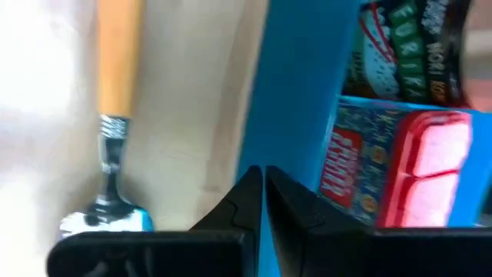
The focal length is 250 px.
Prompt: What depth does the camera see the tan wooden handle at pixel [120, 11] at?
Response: 11.1 cm

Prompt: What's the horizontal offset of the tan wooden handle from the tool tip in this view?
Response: 6.6 cm to the left

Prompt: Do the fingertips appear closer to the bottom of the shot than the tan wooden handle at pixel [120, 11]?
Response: yes

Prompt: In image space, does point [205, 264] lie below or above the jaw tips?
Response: below

